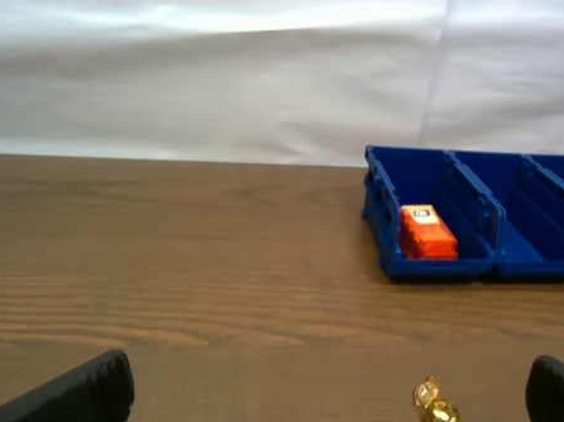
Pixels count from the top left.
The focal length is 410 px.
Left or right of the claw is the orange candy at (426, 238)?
right
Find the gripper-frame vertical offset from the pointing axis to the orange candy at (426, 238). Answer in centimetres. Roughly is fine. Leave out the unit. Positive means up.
-11
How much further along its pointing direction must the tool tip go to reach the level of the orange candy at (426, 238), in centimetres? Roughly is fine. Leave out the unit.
28
